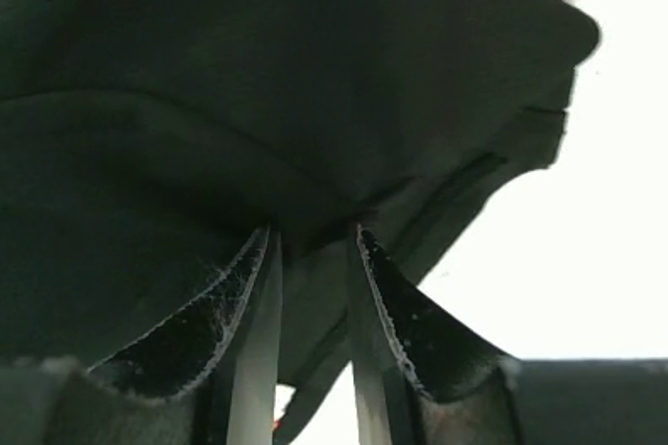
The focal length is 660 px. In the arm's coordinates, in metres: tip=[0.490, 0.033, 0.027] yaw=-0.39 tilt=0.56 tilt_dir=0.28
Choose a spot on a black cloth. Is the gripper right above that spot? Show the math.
Black cloth: pixel (112, 22)
Going straight down, the gripper lands at: (303, 232)
Offset right in the picture: about -0.034 m
Offset up in the picture: about 0.054 m
Picture right, in the arm's axes = (cos(yaw), sin(yaw)) = (cos(-0.39), sin(-0.39)) = (0.925, -0.380)
Picture up, in the arm's axes = (-sin(yaw), cos(yaw)) = (0.380, 0.925)
Move = offset right * picture right + offset up * picture up = -0.034 * (0.925, -0.380) + 0.054 * (0.380, 0.925) = (-0.011, 0.063) m
Target = tip + move = (0.490, 0.033) + (-0.011, 0.063) = (0.479, 0.096) m
Distance to move = sqrt((-0.011)^2 + 0.063^2) = 0.064 m
Lined up (within 0.02 m)? 0.064 >= 0.02, so no
